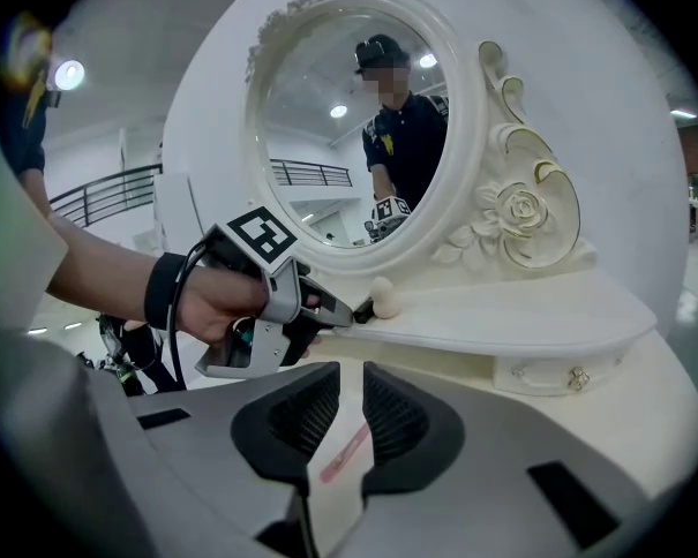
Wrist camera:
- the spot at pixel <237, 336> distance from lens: 13.4cm.
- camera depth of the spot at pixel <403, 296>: 29.4cm.
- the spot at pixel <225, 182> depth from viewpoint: 53.6cm.
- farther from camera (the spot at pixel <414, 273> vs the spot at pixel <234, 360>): The spot at pixel <414, 273>.
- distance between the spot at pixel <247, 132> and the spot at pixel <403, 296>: 59.0cm.
